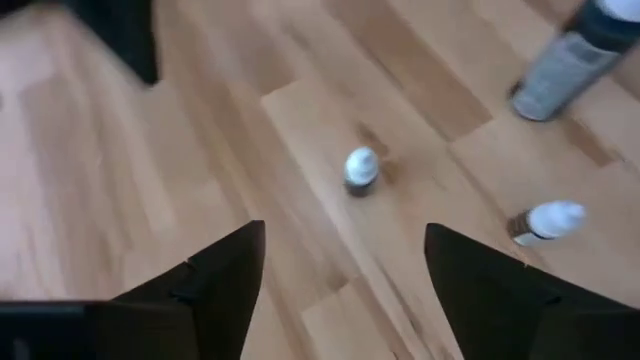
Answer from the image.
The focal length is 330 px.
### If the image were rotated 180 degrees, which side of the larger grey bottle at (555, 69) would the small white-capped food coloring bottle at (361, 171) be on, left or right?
right

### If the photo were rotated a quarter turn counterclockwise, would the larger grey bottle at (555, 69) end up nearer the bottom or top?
top

